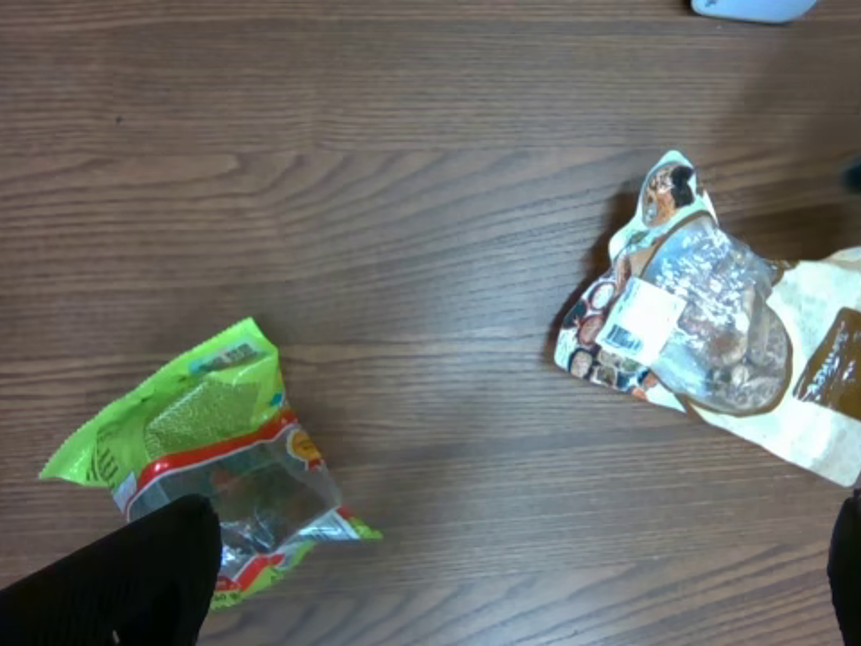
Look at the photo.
The white barcode label at (635, 332) sits 283 mm from the gripper's fingertips.
The forward distance from the fingertips along the gripper's pointing direction to the snack bag at (752, 341) is 260 mm.
The side offset from the fingertips to the snack bag at (752, 341) works out to 150 mm right.
